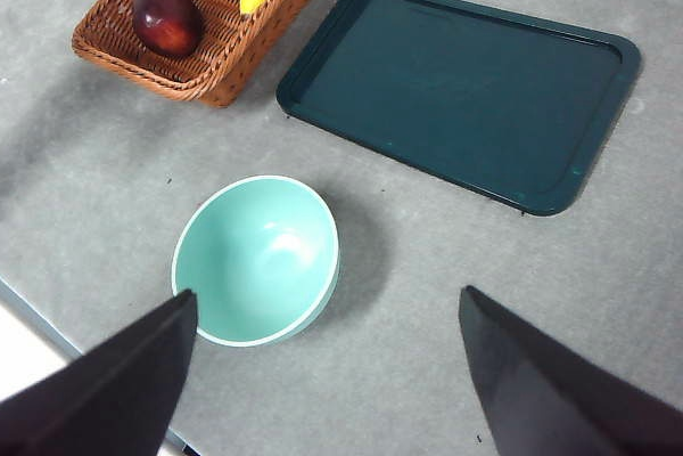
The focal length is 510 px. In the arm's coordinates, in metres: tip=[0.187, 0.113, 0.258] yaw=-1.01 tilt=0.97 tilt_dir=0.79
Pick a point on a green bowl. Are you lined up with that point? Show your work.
Green bowl: at (256, 253)
Where the gripper would land, going straight down: (446, 427)
Error right in the image ≈ -0.131 m
Error up in the image ≈ 0.127 m
Image right, in the arm's axes = (cos(yaw), sin(yaw)) = (cos(-1.01), sin(-1.01)) = (0.532, -0.847)
Image up, in the arm's axes = (-sin(yaw), cos(yaw)) = (0.847, 0.532)
Move = error right · image right + error up · image up = -0.131 · (0.532, -0.847) + 0.127 · (0.847, 0.532) = (0.038, 0.179) m
New position = tip + move = (0.187, 0.113) + (0.038, 0.179) = (0.225, 0.292) m
Distance to move = √(0.038² + 0.179²) = 0.183 m
Lined up (within 0.02 m)? 0.183 ≥ 0.02, so no
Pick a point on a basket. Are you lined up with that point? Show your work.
Basket: at (213, 74)
Where the gripper would land, going straight down: (446, 427)
Error right in the image ≈ -0.150 m
Error up in the image ≈ 0.261 m
Image right, in the arm's axes = (cos(yaw), sin(yaw)) = (cos(-1.01), sin(-1.01)) = (0.532, -0.847)
Image up, in the arm's axes = (-sin(yaw), cos(yaw)) = (0.847, 0.532)
Move = error right · image right + error up · image up = -0.150 · (0.532, -0.847) + 0.261 · (0.847, 0.532) = (0.141, 0.266) m
New position = tip + move = (0.187, 0.113) + (0.141, 0.266) = (0.328, 0.379) m
Distance to move = √(0.141² + 0.266²) = 0.301 m
Lined up (within 0.02 m)? 0.301 ≥ 0.02, so no
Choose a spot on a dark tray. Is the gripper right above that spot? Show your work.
Dark tray: at (496, 102)
Where the gripper would land, going straight down: (446, 427)
Error right in the image ≈ 0.069 m
Error up in the image ≈ 0.230 m
Image right, in the arm's axes = (cos(yaw), sin(yaw)) = (cos(-1.01), sin(-1.01)) = (0.532, -0.847)
Image up, in the arm's axes = (-sin(yaw), cos(yaw)) = (0.847, 0.532)
Move = error right · image right + error up · image up = 0.069 · (0.532, -0.847) + 0.230 · (0.847, 0.532) = (0.232, 0.064) m
New position = tip + move = (0.187, 0.113) + (0.232, 0.064) = (0.419, 0.177) m
Distance to move = √(0.232² + 0.064²) = 0.241 m
Lined up (within 0.02 m)? 0.241 ≥ 0.02, so no
